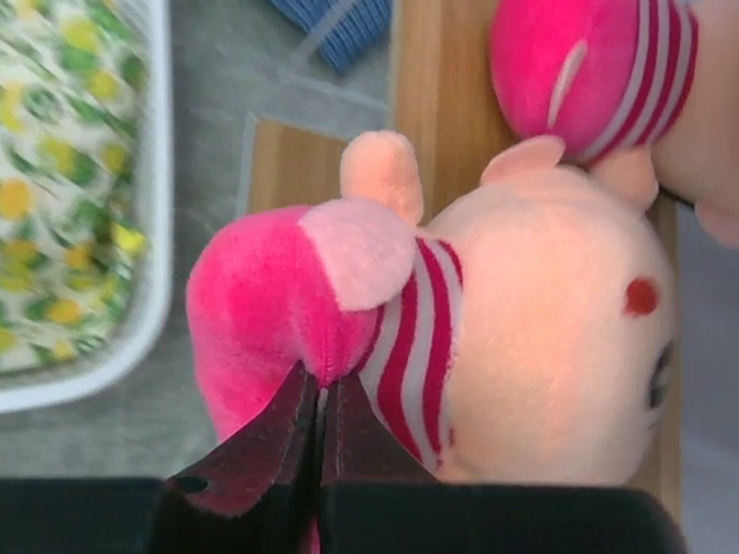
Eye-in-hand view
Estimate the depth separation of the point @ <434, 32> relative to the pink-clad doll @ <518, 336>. 127 mm
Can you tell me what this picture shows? A dark gripper is at a plush doll with a pink outfit and striped collar, with a similar plush toy beside it and a white-rimmed container with a patterned lining to the left.
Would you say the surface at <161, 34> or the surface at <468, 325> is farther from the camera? the surface at <161, 34>
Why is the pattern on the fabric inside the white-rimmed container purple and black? It's actually yellow and green.
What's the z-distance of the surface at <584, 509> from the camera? 32 mm
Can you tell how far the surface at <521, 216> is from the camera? 167 mm
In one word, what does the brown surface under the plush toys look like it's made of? Wood
